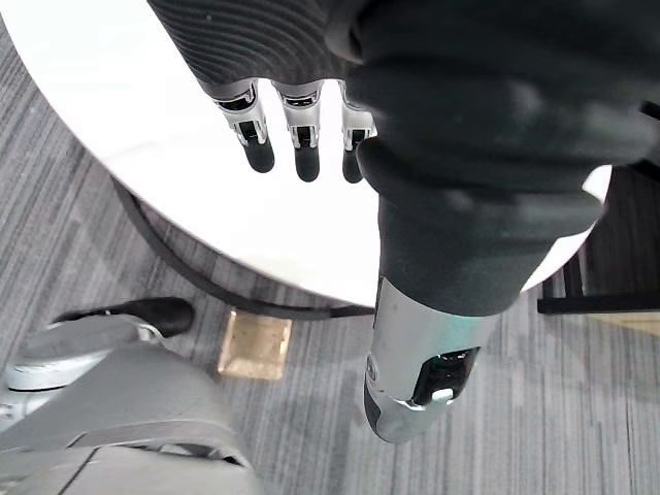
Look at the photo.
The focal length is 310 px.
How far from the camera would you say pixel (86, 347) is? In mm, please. roughly 300 millimeters
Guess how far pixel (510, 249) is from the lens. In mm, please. roughly 67 millimeters
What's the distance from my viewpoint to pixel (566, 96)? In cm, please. roughly 4.8 centimeters
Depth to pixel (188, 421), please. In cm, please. roughly 17.8 centimeters
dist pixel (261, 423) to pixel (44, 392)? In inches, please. roughly 17.1 inches
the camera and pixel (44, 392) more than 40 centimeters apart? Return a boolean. false
